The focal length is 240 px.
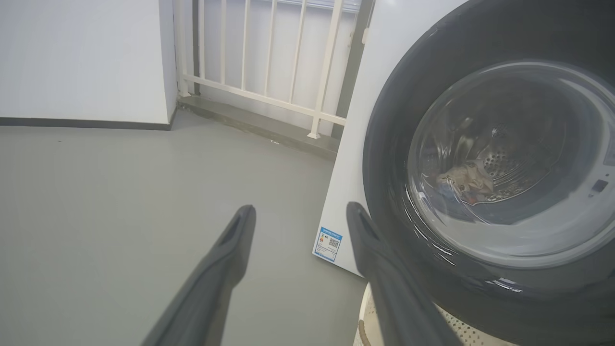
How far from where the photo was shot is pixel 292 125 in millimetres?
1615

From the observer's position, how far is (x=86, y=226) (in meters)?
0.695

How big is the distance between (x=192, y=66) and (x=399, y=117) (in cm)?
172.9

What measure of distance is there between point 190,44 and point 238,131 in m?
0.695

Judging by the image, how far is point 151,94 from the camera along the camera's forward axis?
1.349 meters

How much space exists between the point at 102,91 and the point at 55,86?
0.225 m

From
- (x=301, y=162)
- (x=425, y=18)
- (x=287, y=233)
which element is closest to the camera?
(x=425, y=18)

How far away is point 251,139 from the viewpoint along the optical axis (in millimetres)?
1556

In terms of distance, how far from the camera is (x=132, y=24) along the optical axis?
114.7 centimetres

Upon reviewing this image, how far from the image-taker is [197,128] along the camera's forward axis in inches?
61.24

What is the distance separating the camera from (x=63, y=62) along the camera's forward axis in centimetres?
112.9

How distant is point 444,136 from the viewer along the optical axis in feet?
1.621

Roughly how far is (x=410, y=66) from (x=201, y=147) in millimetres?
1205

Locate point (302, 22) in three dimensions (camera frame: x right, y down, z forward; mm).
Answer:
(-29, -873, 1239)

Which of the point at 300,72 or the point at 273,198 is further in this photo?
the point at 300,72

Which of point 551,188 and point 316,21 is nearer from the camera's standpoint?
point 551,188

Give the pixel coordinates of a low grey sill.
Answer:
(250,126)

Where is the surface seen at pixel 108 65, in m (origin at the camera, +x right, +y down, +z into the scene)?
(-1.076, -0.643, 1.205)
